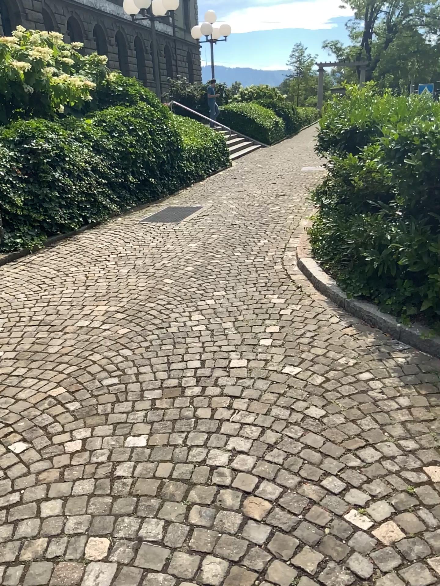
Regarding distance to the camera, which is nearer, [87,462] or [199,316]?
[87,462]

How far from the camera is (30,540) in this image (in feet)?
5.78

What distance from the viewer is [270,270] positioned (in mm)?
4652

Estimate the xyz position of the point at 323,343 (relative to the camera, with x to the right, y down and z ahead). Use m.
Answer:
(0.67, 0.37, 3.15)

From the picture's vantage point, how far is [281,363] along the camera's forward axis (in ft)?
9.57

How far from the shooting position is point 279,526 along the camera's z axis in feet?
5.76

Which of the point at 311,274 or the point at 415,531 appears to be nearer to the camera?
the point at 415,531

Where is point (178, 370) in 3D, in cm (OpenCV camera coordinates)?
(-24, 50, 290)

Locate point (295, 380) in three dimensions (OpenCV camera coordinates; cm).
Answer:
(43, 52, 273)

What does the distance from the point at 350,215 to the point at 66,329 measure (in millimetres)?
2420

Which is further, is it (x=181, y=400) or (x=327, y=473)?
(x=181, y=400)

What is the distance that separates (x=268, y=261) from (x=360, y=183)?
139 cm

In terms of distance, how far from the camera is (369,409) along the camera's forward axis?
7.96ft

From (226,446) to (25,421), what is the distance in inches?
41.6

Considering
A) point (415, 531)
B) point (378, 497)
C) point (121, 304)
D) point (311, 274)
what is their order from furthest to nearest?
1. point (311, 274)
2. point (121, 304)
3. point (378, 497)
4. point (415, 531)

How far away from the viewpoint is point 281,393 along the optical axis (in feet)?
8.53

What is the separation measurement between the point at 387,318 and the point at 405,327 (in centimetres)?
14

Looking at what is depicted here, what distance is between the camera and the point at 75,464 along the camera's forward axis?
7.04 ft

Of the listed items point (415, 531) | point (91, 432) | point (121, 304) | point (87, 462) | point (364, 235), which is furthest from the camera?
point (121, 304)

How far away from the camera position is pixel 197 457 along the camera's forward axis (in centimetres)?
213

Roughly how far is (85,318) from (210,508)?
224cm

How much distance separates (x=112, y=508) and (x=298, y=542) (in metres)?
0.71

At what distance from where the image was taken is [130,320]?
3672mm
